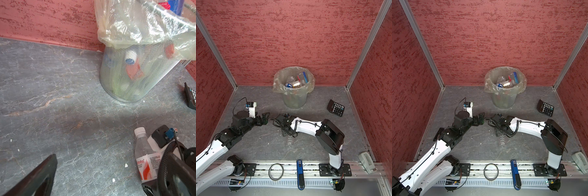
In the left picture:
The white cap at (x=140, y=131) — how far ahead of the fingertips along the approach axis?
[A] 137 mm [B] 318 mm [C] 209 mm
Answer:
C
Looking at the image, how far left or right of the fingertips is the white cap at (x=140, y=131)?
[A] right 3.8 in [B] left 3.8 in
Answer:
A
